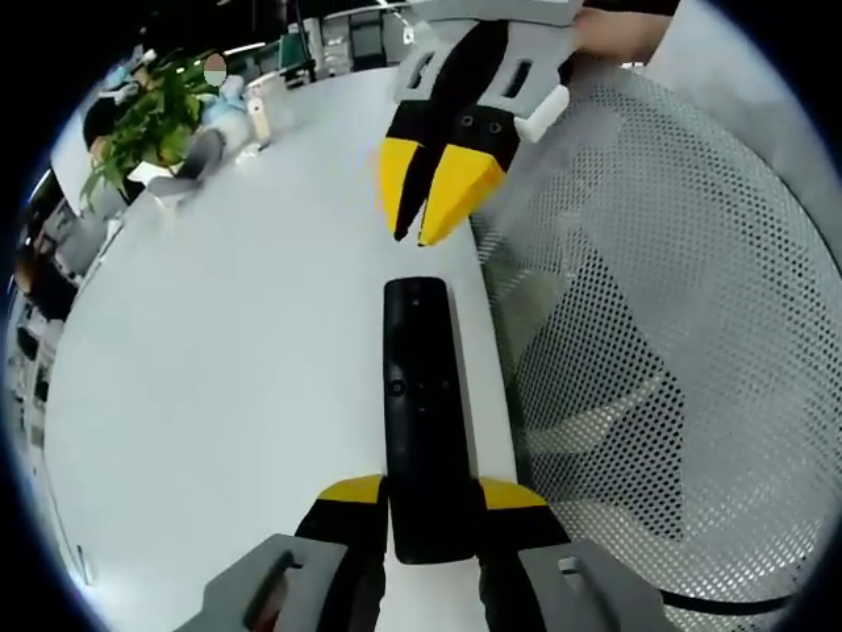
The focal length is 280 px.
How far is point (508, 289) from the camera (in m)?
0.206
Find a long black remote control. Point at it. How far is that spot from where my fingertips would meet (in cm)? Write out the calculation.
Where the fingertips would meet: at (429, 446), depth ≈ 12.4 cm
Long black remote control: at (430, 483), depth ≈ 10.3 cm
Forward = object depth − fingertip depth = 10.3 − 12.4 = -2.1 cm
Right of the fingertips ≈ 0.1 cm
Down from the fingertips ≈ 0.8 cm
Distance = √(forward² + right² + down²) = √((-2.1)² + 0.1² + 0.8²) = 2.2 cm
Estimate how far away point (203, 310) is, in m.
0.177
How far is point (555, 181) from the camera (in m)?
0.157
